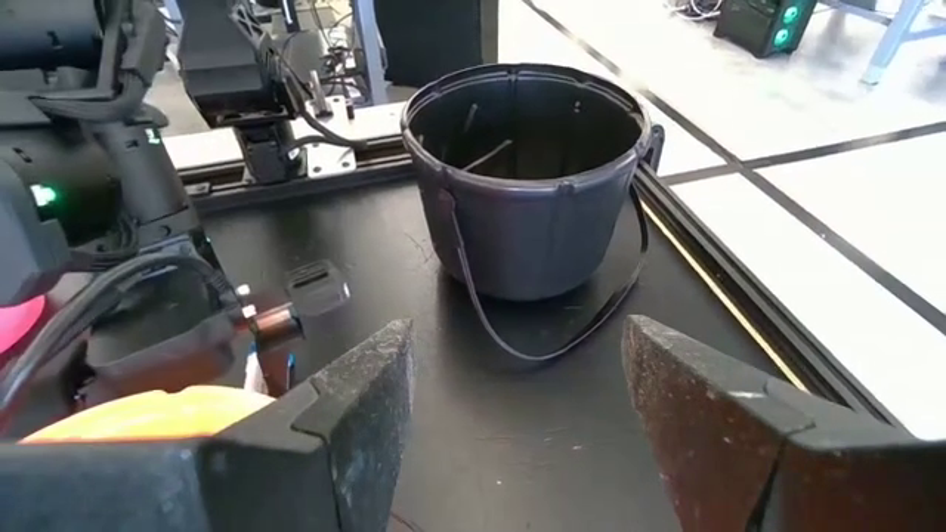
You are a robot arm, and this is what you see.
distance left right from fingers to the black bucket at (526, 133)? In inches, please.
=> 1.5 inches to the right.
How far forward of the tool tip is the black bucket, along the tool axis? In inches, please.
=> ~13.5 inches.
vertical offset of the black bucket from the tool axis in the end effector's frame? In inches, please.
=> 0.5 inches up.
